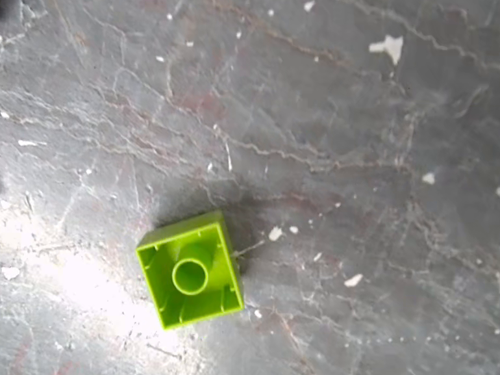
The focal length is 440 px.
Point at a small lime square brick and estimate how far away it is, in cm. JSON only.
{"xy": [184, 252], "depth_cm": 15.9}
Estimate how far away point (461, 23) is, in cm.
14.6
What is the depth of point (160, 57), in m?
0.156
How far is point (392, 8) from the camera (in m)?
0.146
